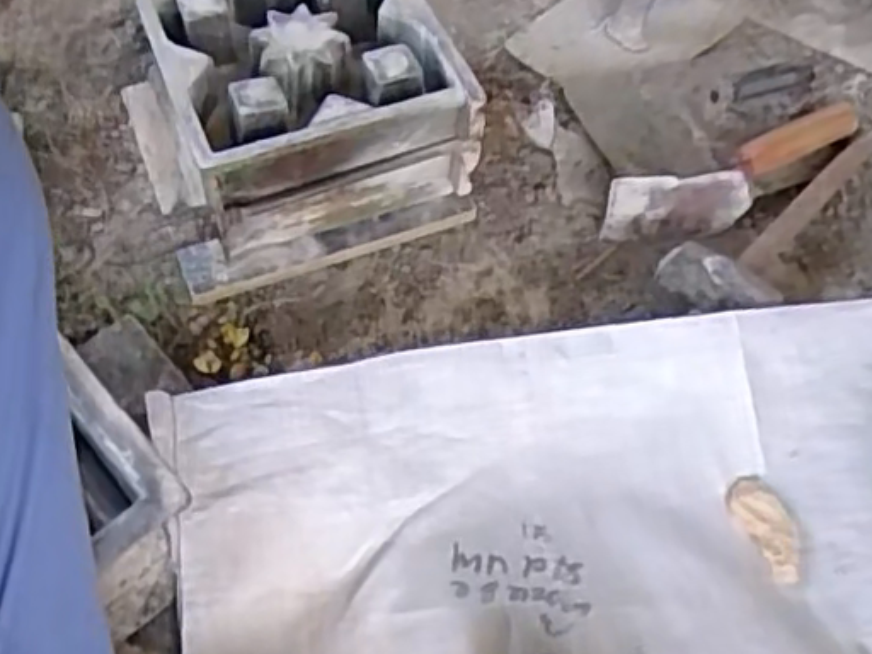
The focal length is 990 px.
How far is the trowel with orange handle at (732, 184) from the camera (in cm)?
85.7
